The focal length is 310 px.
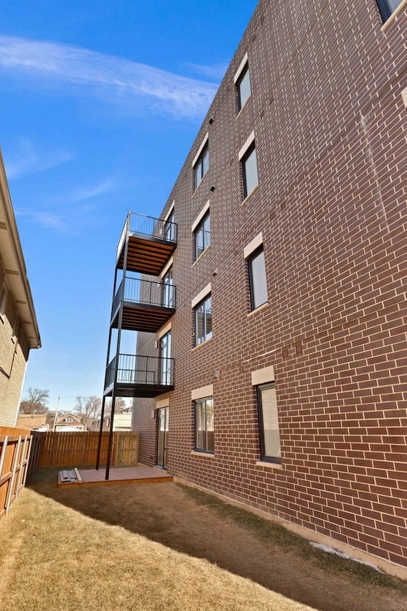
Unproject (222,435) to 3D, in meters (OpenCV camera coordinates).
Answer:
(0.52, 3.59, 8.50)

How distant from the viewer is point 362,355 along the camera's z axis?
483cm

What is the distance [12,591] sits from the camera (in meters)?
3.07

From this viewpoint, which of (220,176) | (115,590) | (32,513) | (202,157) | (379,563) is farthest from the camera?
(202,157)

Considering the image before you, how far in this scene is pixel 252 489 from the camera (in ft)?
22.2

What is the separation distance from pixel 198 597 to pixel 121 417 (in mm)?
75071

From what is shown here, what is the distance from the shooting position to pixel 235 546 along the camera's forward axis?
4.79 m

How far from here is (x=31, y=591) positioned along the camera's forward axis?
3.11 meters

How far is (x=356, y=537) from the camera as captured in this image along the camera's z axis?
4.31 m

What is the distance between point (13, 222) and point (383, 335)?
7452 millimetres

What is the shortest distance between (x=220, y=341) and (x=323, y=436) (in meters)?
4.59

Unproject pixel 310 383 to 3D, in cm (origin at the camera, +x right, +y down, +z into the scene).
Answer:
(196, 144, 571)

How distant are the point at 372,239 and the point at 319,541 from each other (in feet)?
15.9

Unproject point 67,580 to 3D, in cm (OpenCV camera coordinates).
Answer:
(-155, 313, 342)

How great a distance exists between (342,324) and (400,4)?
5.35 m

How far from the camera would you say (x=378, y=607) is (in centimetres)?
309

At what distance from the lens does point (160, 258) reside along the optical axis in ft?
52.8

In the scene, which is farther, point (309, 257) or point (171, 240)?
point (171, 240)

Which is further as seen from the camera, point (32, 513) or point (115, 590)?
point (32, 513)

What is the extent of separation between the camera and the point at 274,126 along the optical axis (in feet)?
27.4

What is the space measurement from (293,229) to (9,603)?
23.4ft

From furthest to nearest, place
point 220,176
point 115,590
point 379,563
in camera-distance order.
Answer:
point 220,176 → point 379,563 → point 115,590

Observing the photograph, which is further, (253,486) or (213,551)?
(253,486)
